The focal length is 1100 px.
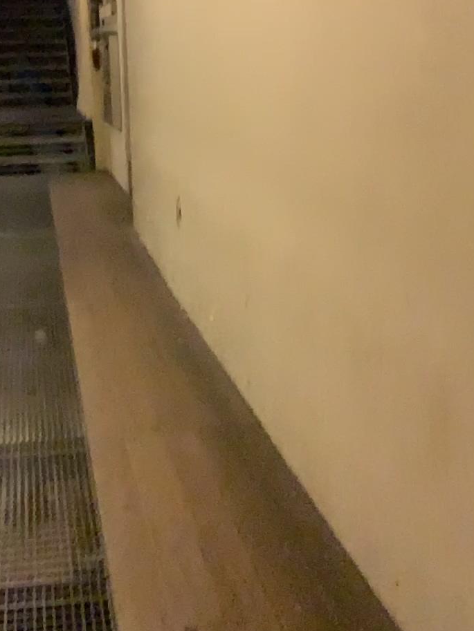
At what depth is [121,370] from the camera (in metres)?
4.51

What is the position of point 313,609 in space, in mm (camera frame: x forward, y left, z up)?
(2626, -171, -664)

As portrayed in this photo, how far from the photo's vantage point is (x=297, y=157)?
120 inches

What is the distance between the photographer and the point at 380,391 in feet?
8.18

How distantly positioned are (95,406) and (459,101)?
7.88 ft

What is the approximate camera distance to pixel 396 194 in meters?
2.30

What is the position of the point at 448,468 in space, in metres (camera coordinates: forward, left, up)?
(2.14, -0.39, -0.28)

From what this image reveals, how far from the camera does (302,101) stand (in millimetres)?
2952

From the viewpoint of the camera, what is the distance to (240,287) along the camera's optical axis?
392cm

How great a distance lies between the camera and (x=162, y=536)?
3.00 m

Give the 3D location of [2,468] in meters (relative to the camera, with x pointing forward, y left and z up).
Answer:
(3.48, 0.73, -0.48)

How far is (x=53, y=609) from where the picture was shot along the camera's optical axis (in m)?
2.63

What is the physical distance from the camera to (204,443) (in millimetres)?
3683
